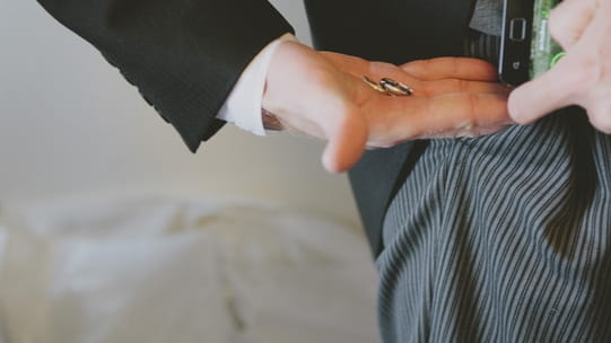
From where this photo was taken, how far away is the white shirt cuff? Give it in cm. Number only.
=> 69.9
